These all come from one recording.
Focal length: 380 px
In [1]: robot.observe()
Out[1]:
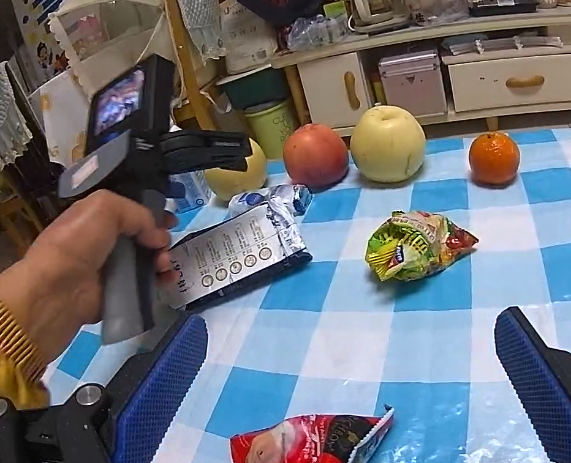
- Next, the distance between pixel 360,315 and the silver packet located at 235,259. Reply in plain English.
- Just about 11.9 cm.
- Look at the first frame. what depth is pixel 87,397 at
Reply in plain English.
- Its depth is about 7.5 cm.
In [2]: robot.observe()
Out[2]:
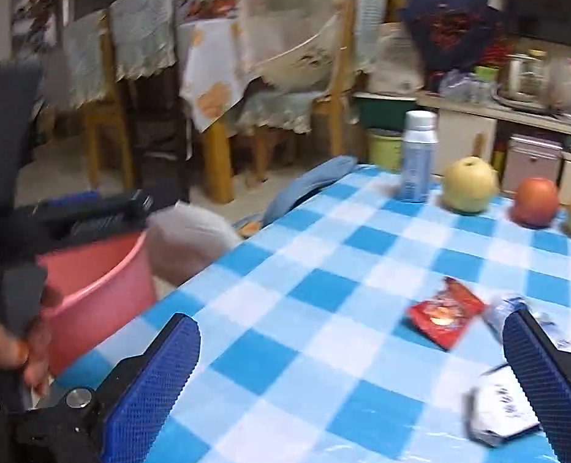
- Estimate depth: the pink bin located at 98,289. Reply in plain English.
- The camera is 32.0 cm from the pink bin located at 98,289.
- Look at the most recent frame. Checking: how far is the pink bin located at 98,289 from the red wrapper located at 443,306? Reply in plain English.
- Best guess: 31.7 cm.
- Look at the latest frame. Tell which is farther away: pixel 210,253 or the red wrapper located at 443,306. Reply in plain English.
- I'd go with pixel 210,253.
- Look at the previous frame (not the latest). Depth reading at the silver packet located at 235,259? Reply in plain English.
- That's 32.6 cm.
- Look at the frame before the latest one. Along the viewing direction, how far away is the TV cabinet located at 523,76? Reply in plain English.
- Its depth is about 103.5 cm.
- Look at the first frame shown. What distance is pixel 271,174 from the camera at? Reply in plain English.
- Close to 50.3 cm.
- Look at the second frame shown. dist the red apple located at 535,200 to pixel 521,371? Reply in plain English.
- Roughly 45.1 cm in a straight line.
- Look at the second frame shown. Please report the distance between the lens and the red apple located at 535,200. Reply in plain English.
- Its depth is about 43.5 cm.
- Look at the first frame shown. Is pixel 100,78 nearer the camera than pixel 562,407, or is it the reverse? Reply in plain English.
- Going with pixel 562,407.
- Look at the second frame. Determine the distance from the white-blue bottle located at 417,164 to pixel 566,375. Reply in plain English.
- Estimated: 48.4 cm.
